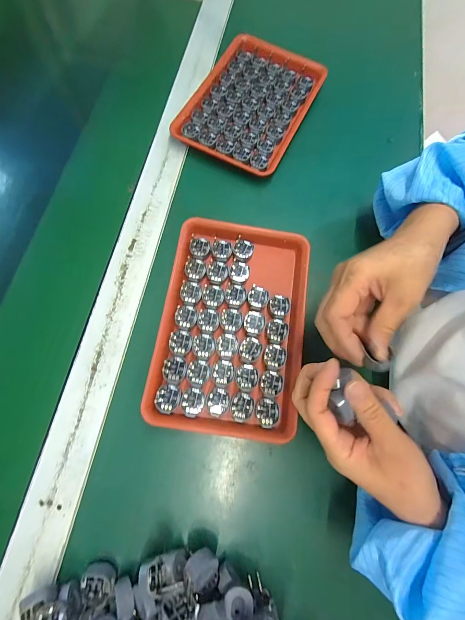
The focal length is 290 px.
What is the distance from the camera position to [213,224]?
36.0cm

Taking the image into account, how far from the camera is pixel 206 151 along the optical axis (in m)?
0.397

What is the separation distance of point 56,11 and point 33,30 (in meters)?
0.064

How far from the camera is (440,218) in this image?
25.8cm

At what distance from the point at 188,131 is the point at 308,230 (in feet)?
0.733

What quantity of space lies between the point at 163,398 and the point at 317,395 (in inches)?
6.26

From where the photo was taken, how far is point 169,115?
0.447 meters

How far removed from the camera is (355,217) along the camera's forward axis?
38.6 centimetres

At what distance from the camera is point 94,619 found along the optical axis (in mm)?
243

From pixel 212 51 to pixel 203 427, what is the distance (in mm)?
585

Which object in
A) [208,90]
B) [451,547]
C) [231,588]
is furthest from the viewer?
[208,90]

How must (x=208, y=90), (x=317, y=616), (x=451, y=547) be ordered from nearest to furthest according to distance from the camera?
1. (x=451, y=547)
2. (x=317, y=616)
3. (x=208, y=90)

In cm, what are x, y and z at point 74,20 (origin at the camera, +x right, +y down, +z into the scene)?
(-34.4, -62.9, 62.9)

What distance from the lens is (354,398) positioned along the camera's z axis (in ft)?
0.734

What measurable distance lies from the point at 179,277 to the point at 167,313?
1.78 inches

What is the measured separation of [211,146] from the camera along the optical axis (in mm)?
405

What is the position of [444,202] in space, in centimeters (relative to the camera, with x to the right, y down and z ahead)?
(19.5, -9.9, 26.5)

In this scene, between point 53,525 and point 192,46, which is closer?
point 53,525

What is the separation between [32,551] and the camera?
0.902 feet

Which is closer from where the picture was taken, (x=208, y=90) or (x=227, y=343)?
(x=227, y=343)

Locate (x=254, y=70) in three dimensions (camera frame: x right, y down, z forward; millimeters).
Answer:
(35, -376, 452)

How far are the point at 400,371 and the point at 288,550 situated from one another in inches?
8.19
